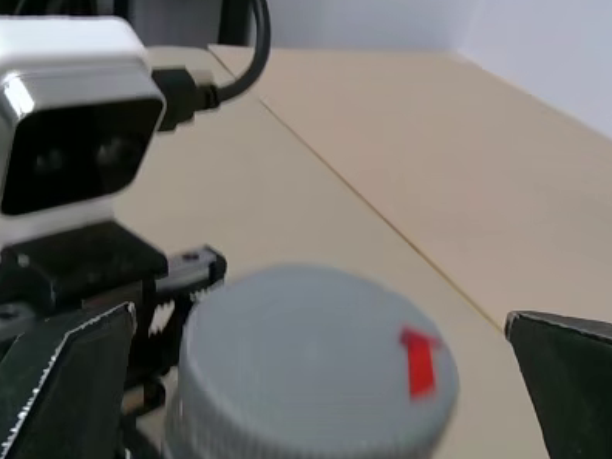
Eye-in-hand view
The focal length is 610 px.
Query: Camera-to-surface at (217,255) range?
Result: ~0.19 meters
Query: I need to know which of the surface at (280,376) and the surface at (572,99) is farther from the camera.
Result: the surface at (572,99)
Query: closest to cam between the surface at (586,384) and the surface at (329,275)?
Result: the surface at (586,384)
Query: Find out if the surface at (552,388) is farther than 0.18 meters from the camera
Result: no
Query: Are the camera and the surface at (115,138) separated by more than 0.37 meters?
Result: no
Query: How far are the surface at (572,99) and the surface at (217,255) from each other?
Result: ~0.66 meters
